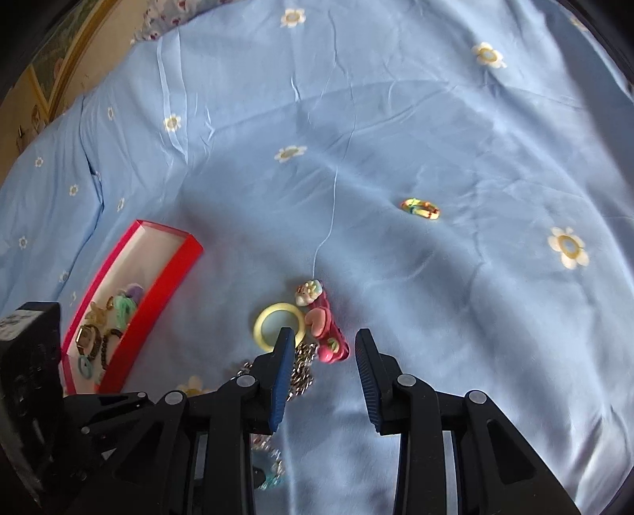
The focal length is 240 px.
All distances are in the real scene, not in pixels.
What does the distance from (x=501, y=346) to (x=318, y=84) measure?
399 millimetres

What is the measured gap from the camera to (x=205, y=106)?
0.37 meters

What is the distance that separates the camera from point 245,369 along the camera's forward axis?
0.514ft

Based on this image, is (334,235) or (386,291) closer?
(386,291)

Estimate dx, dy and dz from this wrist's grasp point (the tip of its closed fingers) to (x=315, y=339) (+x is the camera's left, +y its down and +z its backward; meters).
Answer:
(0.005, 0.006, -0.022)

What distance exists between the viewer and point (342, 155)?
0.857ft

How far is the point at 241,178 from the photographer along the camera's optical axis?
0.30 m

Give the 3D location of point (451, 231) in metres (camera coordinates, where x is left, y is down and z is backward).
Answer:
(-0.092, -0.029, -0.156)

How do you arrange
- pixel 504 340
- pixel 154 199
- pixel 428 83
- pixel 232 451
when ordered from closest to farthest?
pixel 232 451 → pixel 504 340 → pixel 428 83 → pixel 154 199

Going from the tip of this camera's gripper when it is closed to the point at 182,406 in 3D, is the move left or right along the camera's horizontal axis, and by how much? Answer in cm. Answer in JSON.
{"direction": "left", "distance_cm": 4.7}

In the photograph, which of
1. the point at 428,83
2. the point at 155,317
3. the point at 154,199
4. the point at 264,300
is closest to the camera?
the point at 264,300

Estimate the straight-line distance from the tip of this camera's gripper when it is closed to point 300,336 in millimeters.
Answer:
29

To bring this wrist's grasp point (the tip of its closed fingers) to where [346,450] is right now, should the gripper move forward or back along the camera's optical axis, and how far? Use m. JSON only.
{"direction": "back", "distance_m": 0.023}

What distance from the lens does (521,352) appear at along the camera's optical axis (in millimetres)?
94

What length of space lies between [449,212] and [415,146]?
108 millimetres

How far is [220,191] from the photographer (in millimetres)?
298

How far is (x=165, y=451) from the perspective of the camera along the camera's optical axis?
0.04 m

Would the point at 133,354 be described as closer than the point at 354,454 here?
No

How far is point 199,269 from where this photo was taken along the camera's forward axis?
235 mm

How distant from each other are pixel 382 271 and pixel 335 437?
108 mm

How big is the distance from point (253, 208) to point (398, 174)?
6.01 inches

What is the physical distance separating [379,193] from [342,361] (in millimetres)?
141

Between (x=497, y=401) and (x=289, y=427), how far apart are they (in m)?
0.12

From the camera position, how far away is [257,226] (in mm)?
226

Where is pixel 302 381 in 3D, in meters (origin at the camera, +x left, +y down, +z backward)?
(0.013, 0.068, -0.140)

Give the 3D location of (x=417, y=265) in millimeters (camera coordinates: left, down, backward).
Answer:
(-61, -4, -149)
